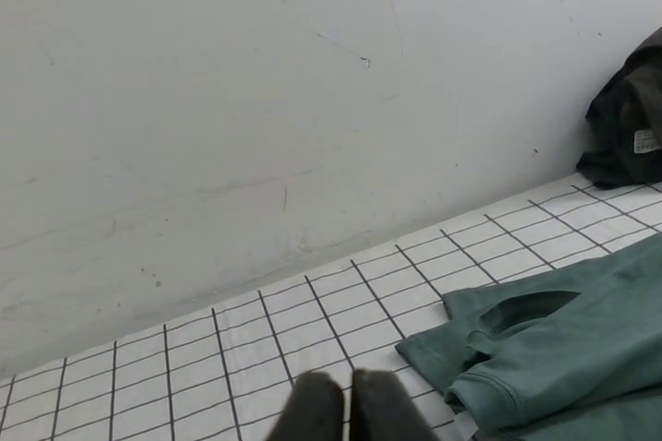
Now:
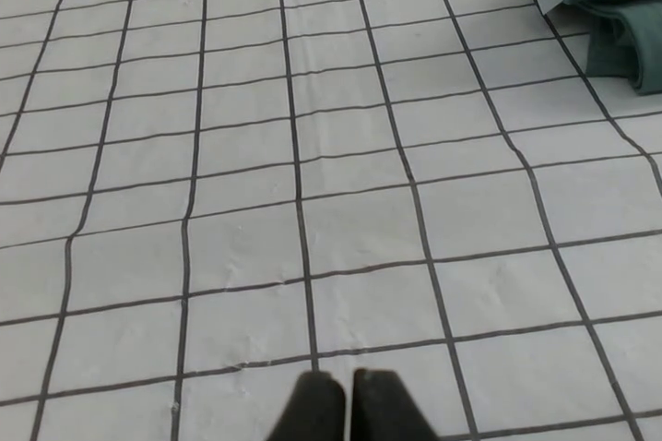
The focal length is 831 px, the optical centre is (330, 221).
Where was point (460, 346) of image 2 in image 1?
out of view
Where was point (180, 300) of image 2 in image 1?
out of view
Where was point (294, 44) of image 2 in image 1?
out of view
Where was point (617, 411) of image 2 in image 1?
out of view
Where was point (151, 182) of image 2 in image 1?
out of view
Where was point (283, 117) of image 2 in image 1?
out of view
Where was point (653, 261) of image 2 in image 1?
out of view
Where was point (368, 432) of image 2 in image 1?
on the gripper
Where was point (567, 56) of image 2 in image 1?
out of view
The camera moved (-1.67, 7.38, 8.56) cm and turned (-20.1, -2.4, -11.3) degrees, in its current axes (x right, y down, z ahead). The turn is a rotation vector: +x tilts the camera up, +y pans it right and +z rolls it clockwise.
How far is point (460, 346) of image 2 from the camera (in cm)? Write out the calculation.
Match in image 1: out of view, so can't triangulate
Depth by eye ≈ 28.8 cm
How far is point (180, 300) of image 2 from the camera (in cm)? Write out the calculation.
Match in image 1: out of view, so can't triangulate
Depth by eye ≈ 32.0 cm
